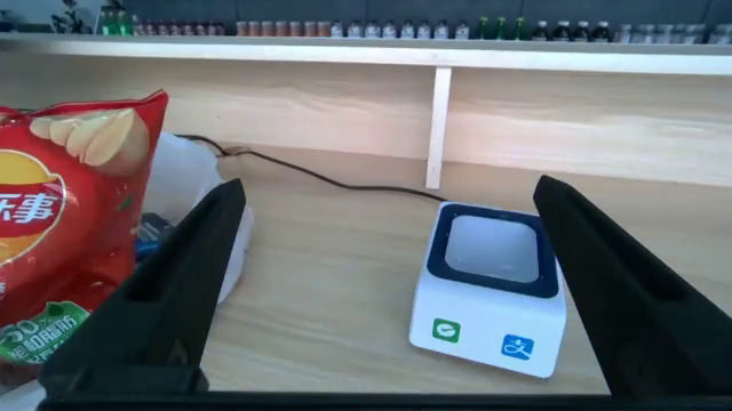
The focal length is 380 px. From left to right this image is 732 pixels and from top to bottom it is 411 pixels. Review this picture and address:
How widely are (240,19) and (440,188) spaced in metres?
2.053

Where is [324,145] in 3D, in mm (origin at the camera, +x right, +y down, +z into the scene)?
(-58, -89, 557)

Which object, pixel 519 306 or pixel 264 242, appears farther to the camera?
pixel 264 242

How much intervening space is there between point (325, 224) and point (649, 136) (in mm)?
398

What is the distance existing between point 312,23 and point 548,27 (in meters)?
1.128

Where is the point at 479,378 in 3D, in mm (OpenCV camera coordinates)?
(70, 104, 222)

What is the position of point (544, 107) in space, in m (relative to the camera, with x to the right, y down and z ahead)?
(0.222, -0.119, 0.452)

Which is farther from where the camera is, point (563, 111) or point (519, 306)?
point (563, 111)

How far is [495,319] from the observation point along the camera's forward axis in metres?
0.230

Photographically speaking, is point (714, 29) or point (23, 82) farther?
point (714, 29)

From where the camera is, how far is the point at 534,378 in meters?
0.232

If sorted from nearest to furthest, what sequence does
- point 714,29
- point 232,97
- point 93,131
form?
point 93,131
point 232,97
point 714,29

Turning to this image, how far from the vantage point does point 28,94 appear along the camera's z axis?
25.68 inches

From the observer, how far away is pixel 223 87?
553 mm

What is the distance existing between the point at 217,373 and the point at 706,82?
1.794ft

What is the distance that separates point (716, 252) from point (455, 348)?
0.270 meters

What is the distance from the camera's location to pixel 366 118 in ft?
1.699

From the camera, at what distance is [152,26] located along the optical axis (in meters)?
2.016

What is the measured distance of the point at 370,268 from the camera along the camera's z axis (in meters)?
0.307

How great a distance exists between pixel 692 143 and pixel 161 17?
8.274 feet

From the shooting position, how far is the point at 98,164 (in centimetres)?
20.2

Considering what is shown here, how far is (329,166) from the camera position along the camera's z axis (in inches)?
19.78

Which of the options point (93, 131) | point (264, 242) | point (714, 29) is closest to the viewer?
point (93, 131)
